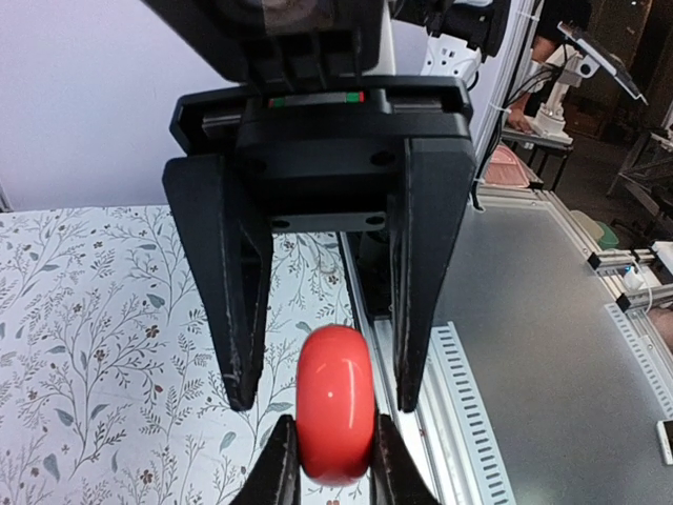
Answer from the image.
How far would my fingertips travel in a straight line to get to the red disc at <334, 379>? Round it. 2 centimetres.
